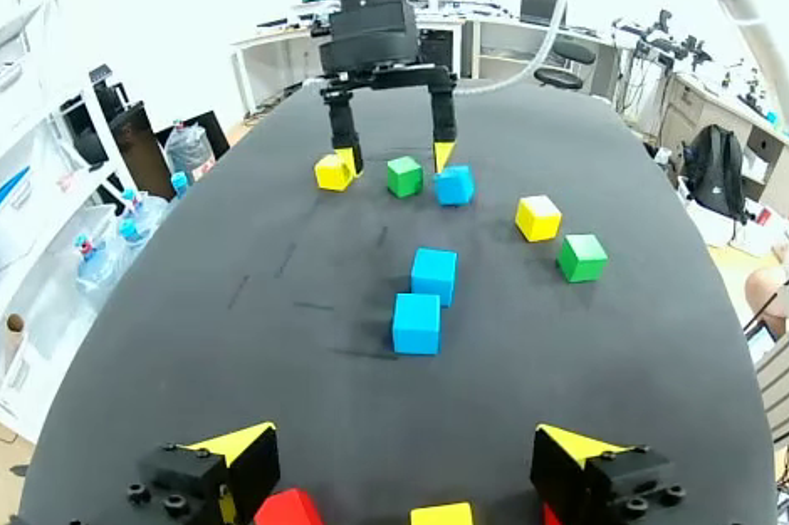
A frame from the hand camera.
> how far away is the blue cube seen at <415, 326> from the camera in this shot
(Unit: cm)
Approximately 22.6cm
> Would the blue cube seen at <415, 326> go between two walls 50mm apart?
Yes
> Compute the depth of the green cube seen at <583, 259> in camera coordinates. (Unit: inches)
Approximately 10.2in
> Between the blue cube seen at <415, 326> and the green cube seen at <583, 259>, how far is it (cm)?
Approximately 15.0cm
